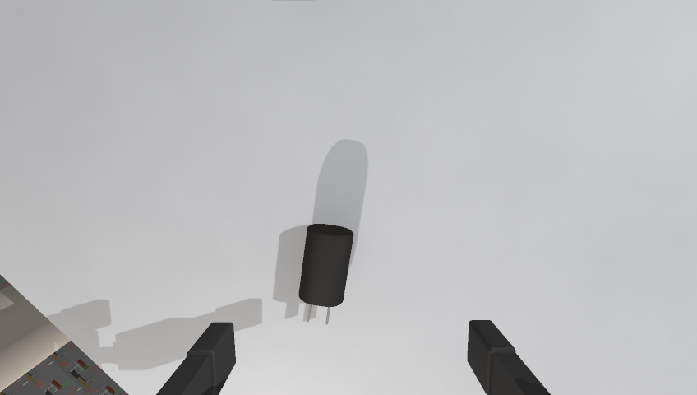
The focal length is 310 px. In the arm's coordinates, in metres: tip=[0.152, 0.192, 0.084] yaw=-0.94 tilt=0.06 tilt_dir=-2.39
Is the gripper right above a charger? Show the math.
Charger: pixel (325, 266)
Spot straight below the gripper: (349, 260)
Offset right in the image ≈ -0.015 m
Offset up in the image ≈ 0.001 m
Image right, in the arm's axes = (cos(yaw), sin(yaw)) = (cos(-0.94), sin(-0.94)) = (0.590, -0.808)
Image up, in the arm's axes = (-sin(yaw), cos(yaw)) = (0.808, 0.590)
Move = offset right × image right + offset up × image up = -0.015 × (0.590, -0.808) + 0.001 × (0.808, 0.590) = (-0.008, 0.013) m
Target = tip + move = (0.152, 0.192) + (-0.008, 0.013) = (0.144, 0.205) m
Distance to move = √((-0.008)² + 0.013²) = 0.015 m
Lined up (within 0.02 m)? 0.015 < 0.02, so yes
